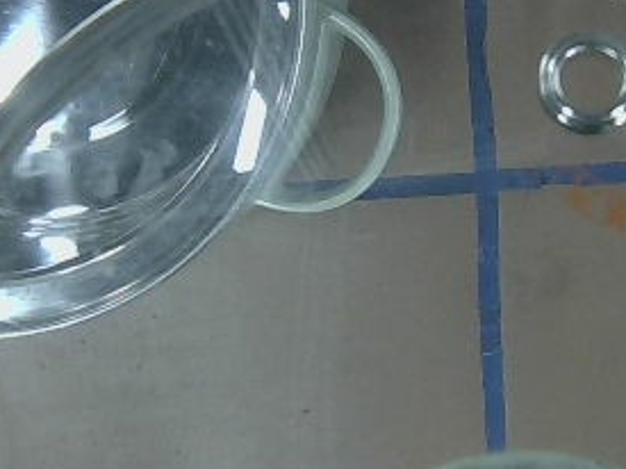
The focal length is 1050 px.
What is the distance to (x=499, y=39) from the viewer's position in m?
0.47

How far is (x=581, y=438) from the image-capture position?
509 mm

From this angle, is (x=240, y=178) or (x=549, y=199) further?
(x=549, y=199)

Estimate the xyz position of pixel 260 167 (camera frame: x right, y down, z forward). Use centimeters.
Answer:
(-1.7, -2.3, 36.5)

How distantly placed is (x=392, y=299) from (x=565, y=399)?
0.10 m

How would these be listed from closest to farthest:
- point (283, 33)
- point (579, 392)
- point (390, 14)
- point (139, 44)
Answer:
point (139, 44), point (283, 33), point (390, 14), point (579, 392)

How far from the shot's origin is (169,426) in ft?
1.74

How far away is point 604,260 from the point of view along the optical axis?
487mm

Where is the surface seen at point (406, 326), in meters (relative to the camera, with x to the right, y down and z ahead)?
(0.045, 0.045, 0.506)

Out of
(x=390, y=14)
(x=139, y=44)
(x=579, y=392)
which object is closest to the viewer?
(x=139, y=44)

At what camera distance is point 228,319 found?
1.689 ft

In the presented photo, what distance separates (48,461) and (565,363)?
261 mm

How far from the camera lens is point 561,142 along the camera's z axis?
1.562ft

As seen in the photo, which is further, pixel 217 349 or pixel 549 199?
pixel 217 349

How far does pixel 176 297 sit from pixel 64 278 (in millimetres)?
137

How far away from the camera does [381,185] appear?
49.1 cm

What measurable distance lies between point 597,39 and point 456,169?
3.40 inches

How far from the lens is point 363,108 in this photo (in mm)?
479

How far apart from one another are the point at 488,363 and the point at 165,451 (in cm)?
16.7

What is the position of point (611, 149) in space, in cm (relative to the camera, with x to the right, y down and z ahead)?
(13.7, -4.0, 47.5)

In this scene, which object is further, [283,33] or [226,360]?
[226,360]

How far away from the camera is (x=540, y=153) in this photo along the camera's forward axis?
1.572ft

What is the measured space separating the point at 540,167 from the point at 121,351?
22.0 cm
